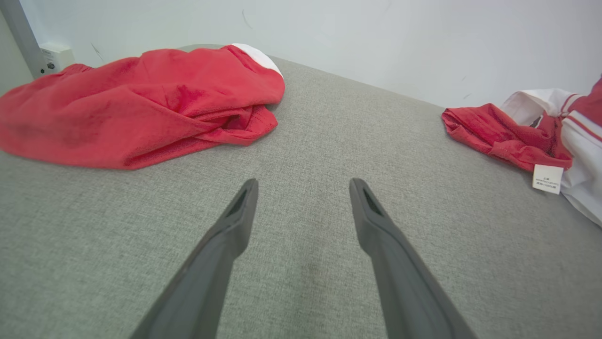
Looking at the point at column 527, row 138 and the point at column 41, row 269, the one further back is the point at column 527, row 138.
Checking the point at column 400, row 181 against the point at column 98, row 299, the farther from the camera turns out to be the point at column 400, row 181.
As the crow flies, the point at column 265, row 177 to the point at column 527, row 138 is 31.8 cm.
The camera is separated from the point at column 328, row 67 by 57.3 cm.
